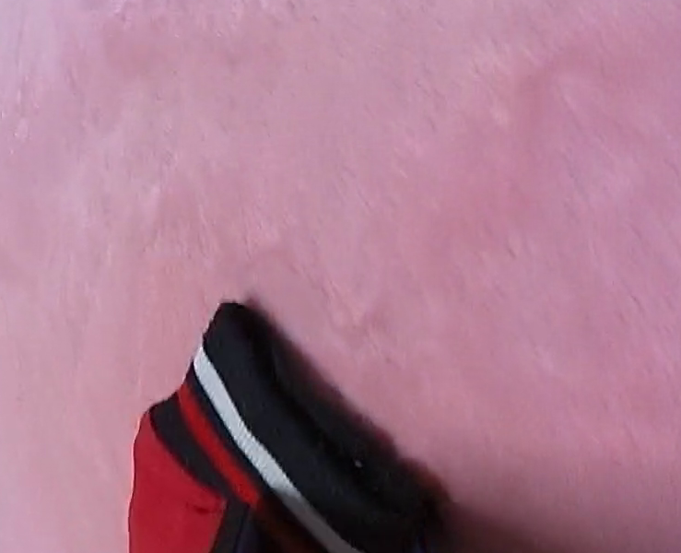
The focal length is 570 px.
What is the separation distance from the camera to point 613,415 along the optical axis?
0.246 ft

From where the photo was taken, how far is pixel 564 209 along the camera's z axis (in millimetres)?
78

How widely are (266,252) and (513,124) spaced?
6.1 cm

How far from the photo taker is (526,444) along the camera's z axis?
0.085 meters

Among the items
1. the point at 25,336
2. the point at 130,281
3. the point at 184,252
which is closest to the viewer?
the point at 184,252

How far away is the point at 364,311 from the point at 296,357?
23mm

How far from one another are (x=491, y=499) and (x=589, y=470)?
2.0 cm

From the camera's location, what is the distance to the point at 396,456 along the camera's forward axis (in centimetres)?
10.5

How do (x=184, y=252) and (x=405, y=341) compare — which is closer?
(x=405, y=341)

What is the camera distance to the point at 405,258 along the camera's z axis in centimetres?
9.8

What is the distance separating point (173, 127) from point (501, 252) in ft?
0.308

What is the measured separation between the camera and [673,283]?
6.7 centimetres

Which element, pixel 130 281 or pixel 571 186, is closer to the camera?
pixel 571 186

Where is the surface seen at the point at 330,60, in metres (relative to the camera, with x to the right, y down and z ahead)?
(-0.002, -0.041, 0.101)

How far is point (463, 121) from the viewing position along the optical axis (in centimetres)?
8.7

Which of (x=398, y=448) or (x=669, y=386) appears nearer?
(x=669, y=386)

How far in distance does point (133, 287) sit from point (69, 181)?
0.062m

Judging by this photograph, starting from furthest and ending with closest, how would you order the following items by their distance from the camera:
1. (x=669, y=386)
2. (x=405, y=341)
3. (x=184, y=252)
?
(x=184, y=252) → (x=405, y=341) → (x=669, y=386)

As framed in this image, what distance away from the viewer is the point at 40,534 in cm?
37.8

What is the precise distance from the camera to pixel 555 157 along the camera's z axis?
0.078 metres

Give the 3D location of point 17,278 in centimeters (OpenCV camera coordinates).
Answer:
(-17.5, -0.5, 27.1)

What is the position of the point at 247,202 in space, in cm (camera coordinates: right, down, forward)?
(-2.0, -1.7, 12.3)
